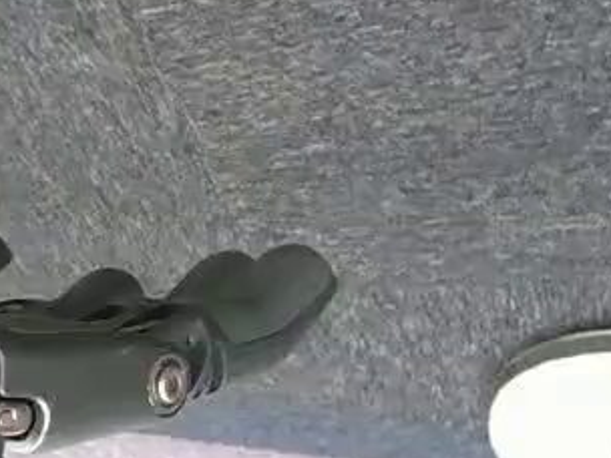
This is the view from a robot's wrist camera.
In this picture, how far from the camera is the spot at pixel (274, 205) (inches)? Estimated at 36.1 in.
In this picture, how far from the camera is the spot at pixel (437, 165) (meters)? 0.834 m or so.
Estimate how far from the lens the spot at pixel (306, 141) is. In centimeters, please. Roughly 84.8 cm.
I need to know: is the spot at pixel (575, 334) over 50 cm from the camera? Yes.
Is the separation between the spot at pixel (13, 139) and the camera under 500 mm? No.
